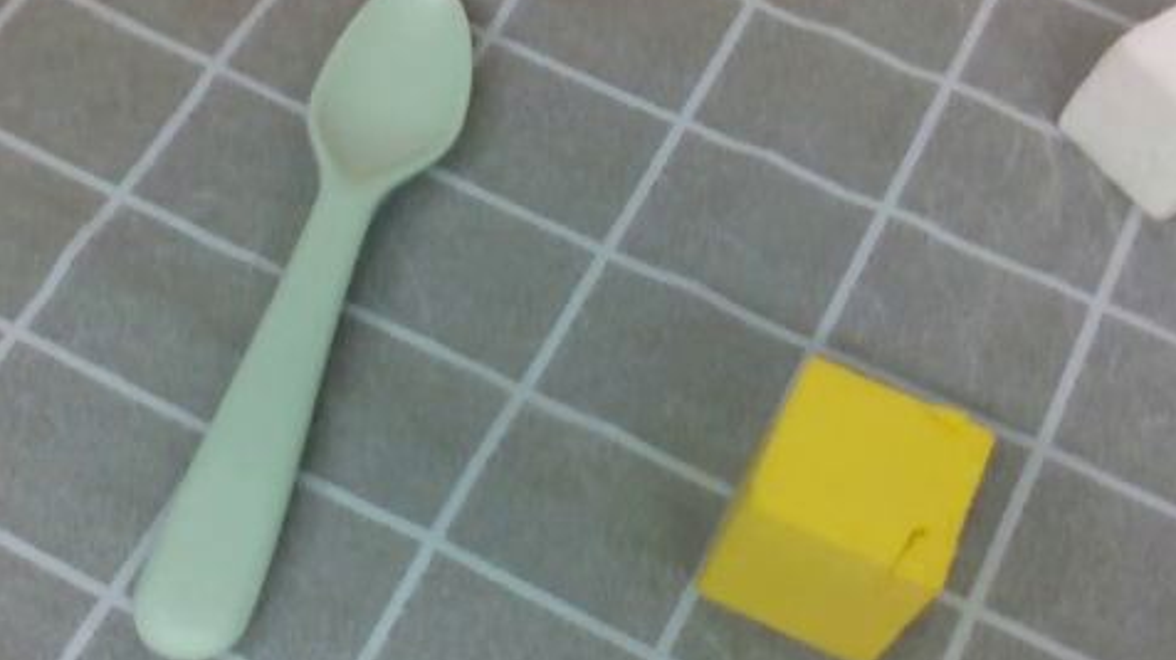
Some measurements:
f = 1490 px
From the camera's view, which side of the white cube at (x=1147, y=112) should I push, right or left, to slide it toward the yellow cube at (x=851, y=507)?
Right
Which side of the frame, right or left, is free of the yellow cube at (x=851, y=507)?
Left
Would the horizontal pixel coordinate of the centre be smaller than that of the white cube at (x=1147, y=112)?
Yes
